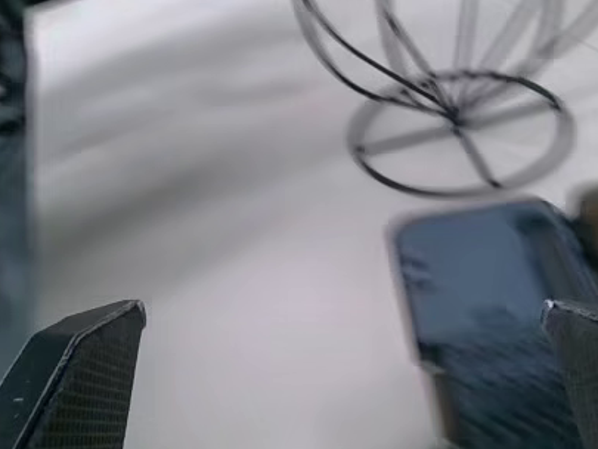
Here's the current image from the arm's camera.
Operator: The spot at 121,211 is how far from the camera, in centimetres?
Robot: 37.1 cm
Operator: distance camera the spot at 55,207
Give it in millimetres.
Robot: 390 mm
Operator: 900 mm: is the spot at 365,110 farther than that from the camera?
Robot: no
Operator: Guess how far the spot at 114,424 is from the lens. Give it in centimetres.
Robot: 8.1 cm
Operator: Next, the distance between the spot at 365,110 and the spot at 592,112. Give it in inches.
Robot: 5.3 in
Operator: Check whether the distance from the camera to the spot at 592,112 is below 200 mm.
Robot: no
